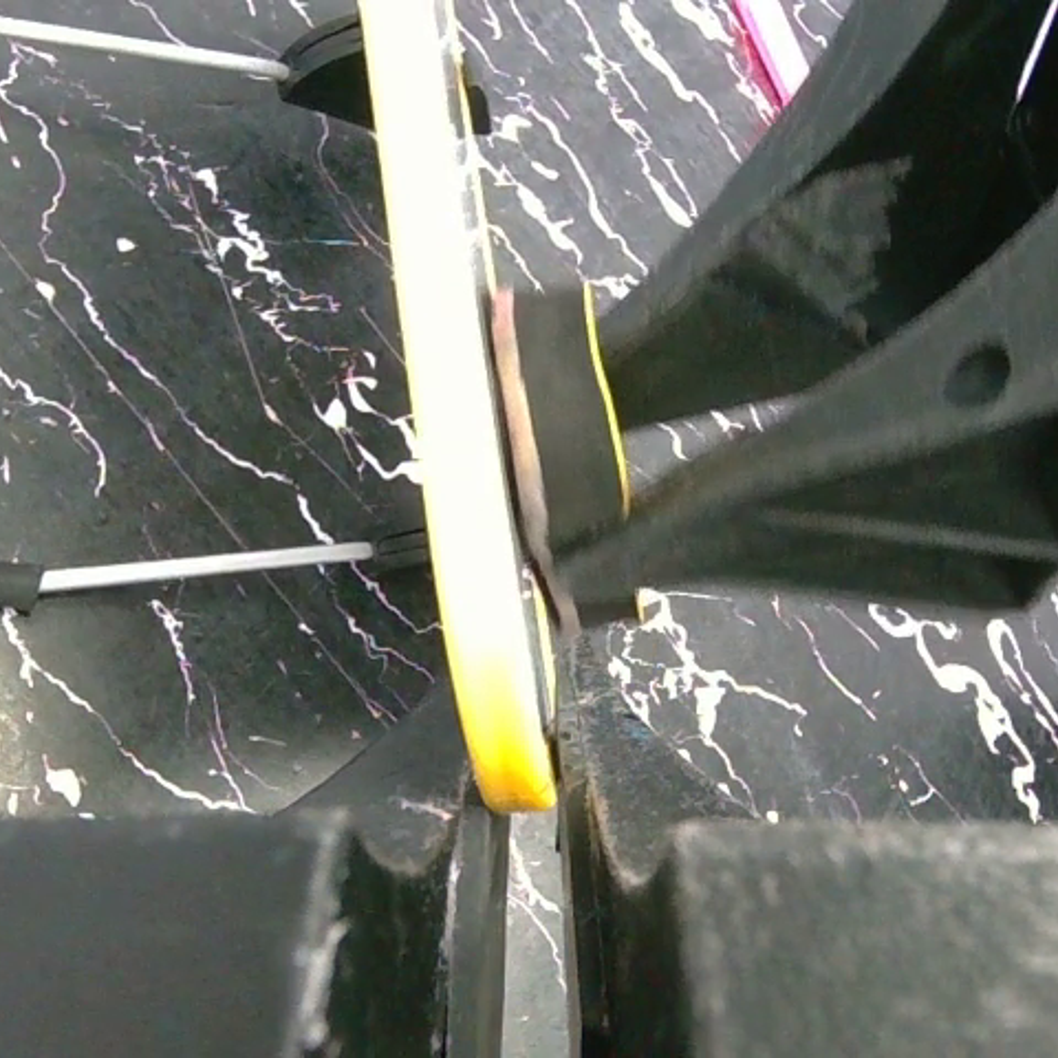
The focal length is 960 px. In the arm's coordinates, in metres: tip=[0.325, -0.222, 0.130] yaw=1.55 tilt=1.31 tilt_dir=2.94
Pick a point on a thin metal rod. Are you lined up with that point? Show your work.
Thin metal rod: at (256, 65)
Going straight down, the gripper lands at: (277, 756)
Error right in the picture ≈ -0.033 m
Error up in the picture ≈ 0.215 m
Picture right, in the arm's axes = (cos(yaw), sin(yaw)) = (cos(1.55), sin(1.55)) = (0.021, 1.000)
Picture up, in the arm's axes = (-sin(yaw), cos(yaw)) = (-1.000, 0.021)
Move = error right × picture right + error up × picture up = -0.033 × (0.021, 1.000) + 0.215 × (-1.000, 0.021) = (-0.216, -0.028) m
Goal = tip + move = (0.325, -0.222) + (-0.216, -0.028) = (0.109, -0.250) m
Length of the move = √((-0.216)² + (-0.028)²) = 0.218 m
Lined up (within 0.02 m)? 0.218 ≥ 0.02, so no
